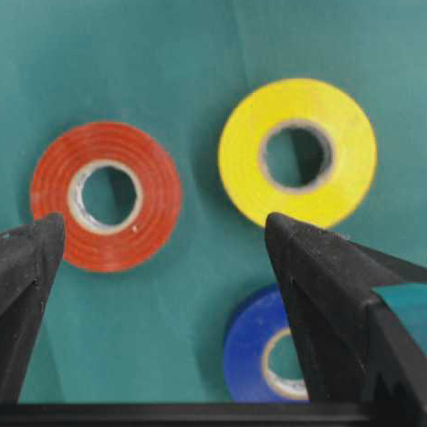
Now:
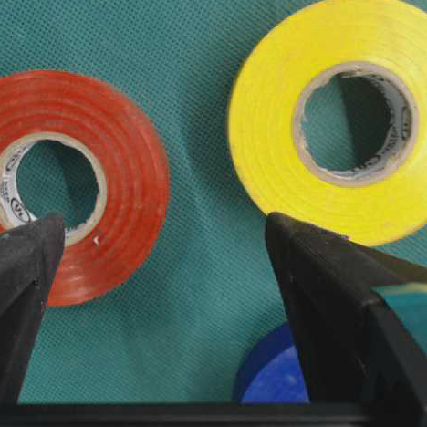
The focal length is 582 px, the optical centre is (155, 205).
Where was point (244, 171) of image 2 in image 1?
[229, 185]
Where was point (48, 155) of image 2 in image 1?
[104, 176]
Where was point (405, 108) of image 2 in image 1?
[328, 146]
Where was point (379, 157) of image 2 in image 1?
[315, 178]
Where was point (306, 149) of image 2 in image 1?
[268, 172]
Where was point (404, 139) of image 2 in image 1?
[328, 165]
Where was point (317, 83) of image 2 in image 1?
[273, 131]
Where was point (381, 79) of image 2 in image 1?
[313, 129]
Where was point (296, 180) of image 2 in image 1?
[260, 191]
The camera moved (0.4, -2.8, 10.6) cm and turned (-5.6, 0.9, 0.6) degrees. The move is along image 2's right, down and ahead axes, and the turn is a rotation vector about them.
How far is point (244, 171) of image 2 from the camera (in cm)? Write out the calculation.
Same point in image 1: (229, 185)
Lens distortion: small
Without the rotation = (229, 185) rotated by (5.6, -0.9, -0.6) degrees = (220, 127)
Disparity in y = 127 - 171 = -44 px
Pixels from centre = 127 - 205 = -78 px
Depth = (focal length * move down - pixels from centre * move ahead) / disparity = (582 * (-2.8) - (-78) * 10.6) / (-44) = (-1629.6 - (-826.8)) / (-44) = -802.8 / (-44) = 18.2 cm
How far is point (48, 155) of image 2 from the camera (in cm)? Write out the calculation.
Same point in image 1: (104, 176)
Lens distortion: small
Without the rotation = (104, 176) rotated by (5.6, -0.9, -0.6) degrees = (94, 119)
Disparity in x = 94 - 48 = 46 px
Pixels from centre = 94 - 155 = -61 px
Depth = (focal length * move right - pixels from centre * move ahead) / disparity = (582 * 0.4 - (-61) * 10.6) / 46 = (232.8 - (-646.6)) / 46 = 879.4 / 46 = 19.1 cm
